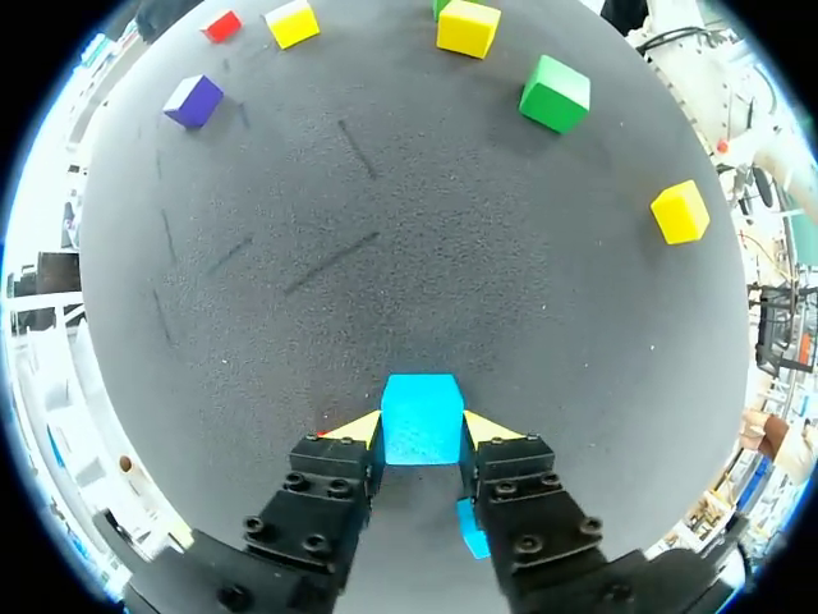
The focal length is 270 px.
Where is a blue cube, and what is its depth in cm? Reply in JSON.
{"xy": [422, 406], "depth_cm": 9.6}
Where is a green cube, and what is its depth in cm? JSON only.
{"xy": [555, 101], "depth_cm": 9.1}
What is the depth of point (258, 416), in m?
0.122
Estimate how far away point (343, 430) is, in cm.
8.4
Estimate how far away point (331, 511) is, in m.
0.052
